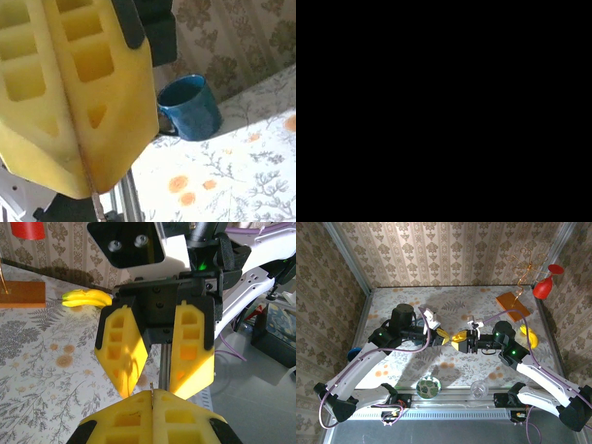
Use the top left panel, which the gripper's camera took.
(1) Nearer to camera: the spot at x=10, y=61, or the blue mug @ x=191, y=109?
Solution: The spot at x=10, y=61 is the nearer one.
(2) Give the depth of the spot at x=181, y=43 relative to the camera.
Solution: Looks like 73.4 centimeters.
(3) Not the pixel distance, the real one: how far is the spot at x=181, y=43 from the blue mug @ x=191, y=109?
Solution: I get 17.3 centimeters.
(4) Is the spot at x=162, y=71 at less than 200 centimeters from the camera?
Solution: Yes
